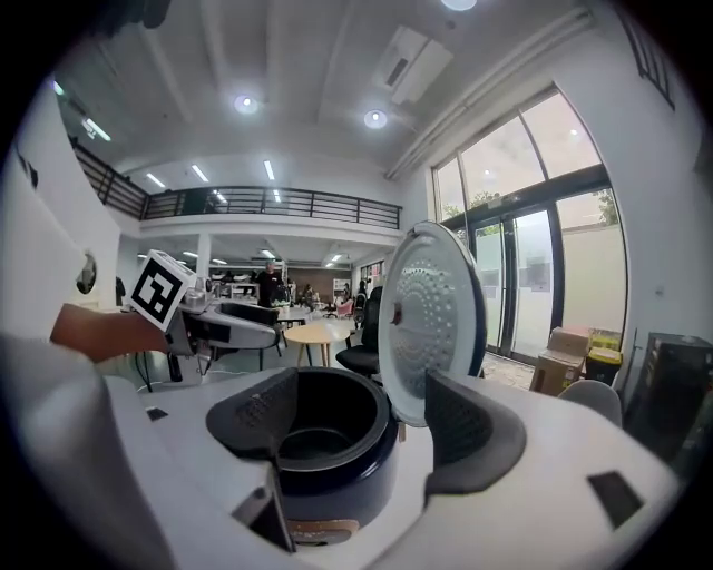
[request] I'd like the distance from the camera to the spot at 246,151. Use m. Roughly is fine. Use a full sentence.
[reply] The spot at 246,151 is at a depth of 3.93 metres.
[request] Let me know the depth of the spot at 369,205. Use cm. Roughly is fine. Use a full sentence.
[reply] Looking through the camera, the spot at 369,205 is about 477 centimetres away.
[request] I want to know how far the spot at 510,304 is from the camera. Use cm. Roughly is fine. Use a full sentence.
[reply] The spot at 510,304 appears at a camera distance of 230 centimetres.
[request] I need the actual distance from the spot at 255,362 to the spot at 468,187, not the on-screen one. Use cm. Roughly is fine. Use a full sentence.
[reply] Going straight from the spot at 255,362 to the spot at 468,187 covers 527 centimetres.
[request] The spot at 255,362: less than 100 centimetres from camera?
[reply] Nope.
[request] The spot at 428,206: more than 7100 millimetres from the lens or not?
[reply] Nope.
